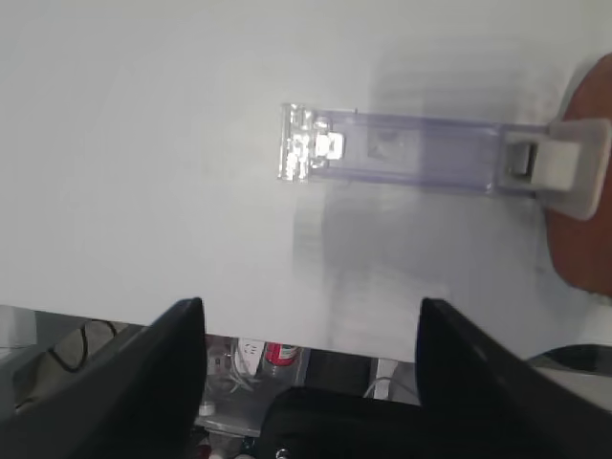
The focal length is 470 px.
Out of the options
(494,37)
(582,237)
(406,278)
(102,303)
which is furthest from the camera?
(102,303)

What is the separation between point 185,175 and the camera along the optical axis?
0.26 m

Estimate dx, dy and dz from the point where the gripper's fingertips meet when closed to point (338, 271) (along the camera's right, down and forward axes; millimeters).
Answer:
(16, 6, 130)

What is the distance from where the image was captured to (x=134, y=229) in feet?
0.87

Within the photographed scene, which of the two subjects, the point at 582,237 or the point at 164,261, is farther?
the point at 164,261

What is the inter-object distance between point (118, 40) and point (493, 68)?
19.1 cm

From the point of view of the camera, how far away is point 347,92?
9.27 inches

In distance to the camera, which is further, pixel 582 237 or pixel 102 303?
pixel 102 303

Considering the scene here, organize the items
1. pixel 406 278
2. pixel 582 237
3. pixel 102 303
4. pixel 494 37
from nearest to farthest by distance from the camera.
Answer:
pixel 582 237, pixel 494 37, pixel 406 278, pixel 102 303

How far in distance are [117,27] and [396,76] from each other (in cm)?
14.7

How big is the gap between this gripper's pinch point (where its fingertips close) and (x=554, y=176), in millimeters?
122

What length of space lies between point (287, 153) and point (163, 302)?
11.2 centimetres

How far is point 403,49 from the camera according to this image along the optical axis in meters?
0.23

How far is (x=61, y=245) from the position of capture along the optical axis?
0.894 ft

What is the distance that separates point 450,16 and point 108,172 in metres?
0.20

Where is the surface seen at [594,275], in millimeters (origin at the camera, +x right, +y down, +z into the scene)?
(109, 26, 179)

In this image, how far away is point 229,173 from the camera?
0.25 m

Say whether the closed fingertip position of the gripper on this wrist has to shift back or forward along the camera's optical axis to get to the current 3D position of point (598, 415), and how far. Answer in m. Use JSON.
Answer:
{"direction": "back", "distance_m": 0.052}

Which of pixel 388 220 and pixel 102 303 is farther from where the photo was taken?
pixel 102 303

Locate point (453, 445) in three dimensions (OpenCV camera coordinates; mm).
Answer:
(30, 48, 95)

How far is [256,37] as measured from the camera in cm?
23.7

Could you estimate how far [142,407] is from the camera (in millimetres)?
79

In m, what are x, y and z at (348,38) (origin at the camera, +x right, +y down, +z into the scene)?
(0.020, -0.083, 0.231)

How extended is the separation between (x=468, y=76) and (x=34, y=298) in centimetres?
27.1

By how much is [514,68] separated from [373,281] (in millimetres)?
125

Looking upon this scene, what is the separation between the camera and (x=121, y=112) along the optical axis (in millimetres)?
254

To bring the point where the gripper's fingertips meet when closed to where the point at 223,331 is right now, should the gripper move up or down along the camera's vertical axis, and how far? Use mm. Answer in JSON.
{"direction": "down", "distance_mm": 42}
